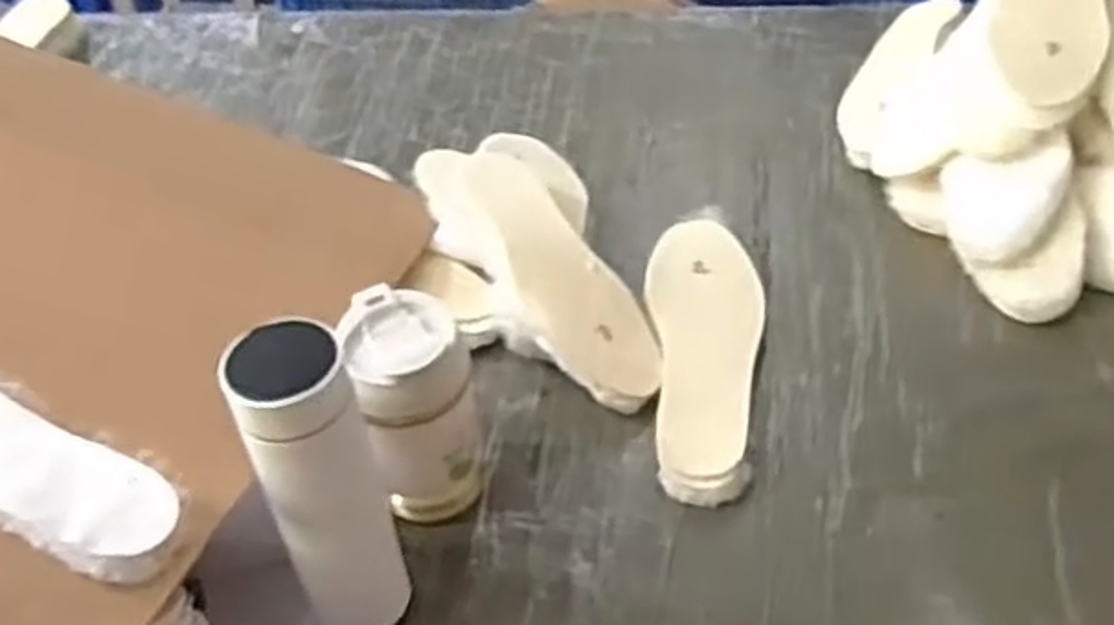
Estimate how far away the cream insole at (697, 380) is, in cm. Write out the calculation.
Endpoints: (697, 218), (719, 505)
Physical size ≈ 22.1 cm
Size in the image = √((719 − 697)² + (505 − 218)²) = 288 px
Focal length ≈ 1120 px
Distance from the camera = focal length × physical size / size in the image = 1120 × 22.1 / 288 = 85.9 cm
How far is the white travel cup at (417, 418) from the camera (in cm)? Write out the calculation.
Endpoints: (379, 284), (453, 517)
Physical size ≈ 16.5 cm
Size in the image = √((453 − 379)² + (517 − 284)²) = 244 px
Distance from the camera = focal length × physical size / size in the image = 1120 × 16.5 / 244 = 75.7 cm
